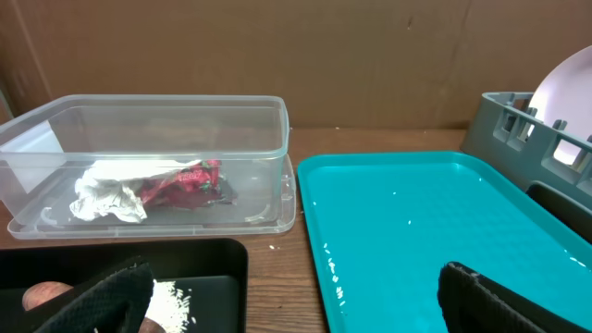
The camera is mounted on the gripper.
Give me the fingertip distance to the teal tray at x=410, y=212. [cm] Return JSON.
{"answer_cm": 31.8}
